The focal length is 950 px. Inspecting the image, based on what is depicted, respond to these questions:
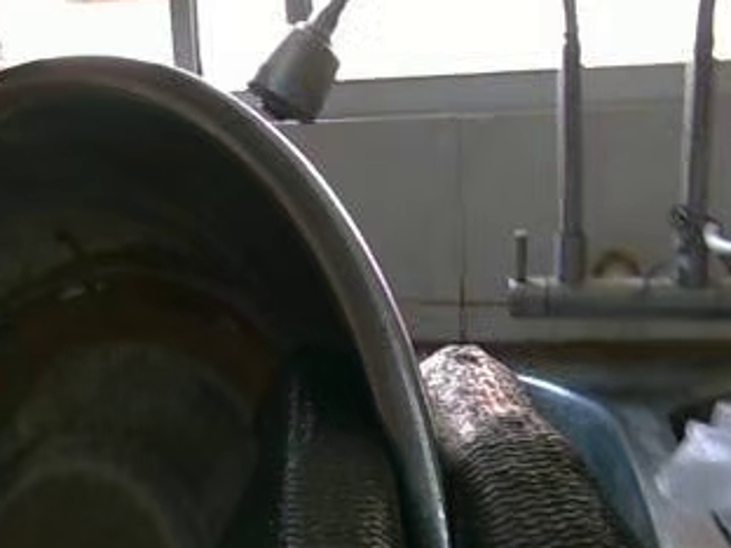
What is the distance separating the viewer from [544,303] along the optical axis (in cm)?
67.2

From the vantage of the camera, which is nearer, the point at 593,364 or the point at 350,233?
the point at 350,233

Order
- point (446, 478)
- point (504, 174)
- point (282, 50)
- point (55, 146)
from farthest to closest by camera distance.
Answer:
1. point (504, 174)
2. point (282, 50)
3. point (55, 146)
4. point (446, 478)

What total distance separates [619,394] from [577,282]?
0.268 feet

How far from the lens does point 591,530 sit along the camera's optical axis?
66 mm

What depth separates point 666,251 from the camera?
2.514ft

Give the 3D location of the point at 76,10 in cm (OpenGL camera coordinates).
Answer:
(-28.6, 26.0, -92.9)

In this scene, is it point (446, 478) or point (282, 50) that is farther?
point (282, 50)

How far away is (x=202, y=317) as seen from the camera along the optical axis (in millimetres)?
150

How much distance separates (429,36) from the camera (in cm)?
86.4

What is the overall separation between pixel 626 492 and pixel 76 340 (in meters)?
0.430

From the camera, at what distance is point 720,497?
0.441 meters

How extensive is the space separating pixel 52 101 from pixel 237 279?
0.036 m

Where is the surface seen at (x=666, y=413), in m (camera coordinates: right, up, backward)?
(0.193, -0.090, -0.624)

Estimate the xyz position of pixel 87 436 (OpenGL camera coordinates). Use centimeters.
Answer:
(-4.8, -2.8, -16.1)

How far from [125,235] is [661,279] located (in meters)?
0.562

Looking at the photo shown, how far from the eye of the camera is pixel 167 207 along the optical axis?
5.60 inches

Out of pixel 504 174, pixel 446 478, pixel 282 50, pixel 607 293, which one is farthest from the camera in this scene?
pixel 504 174

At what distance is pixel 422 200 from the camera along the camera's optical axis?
795mm

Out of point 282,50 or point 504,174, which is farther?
point 504,174

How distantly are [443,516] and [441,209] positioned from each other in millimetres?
727

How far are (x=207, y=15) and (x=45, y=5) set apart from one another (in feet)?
0.561

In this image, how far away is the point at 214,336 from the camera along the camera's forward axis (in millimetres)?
148
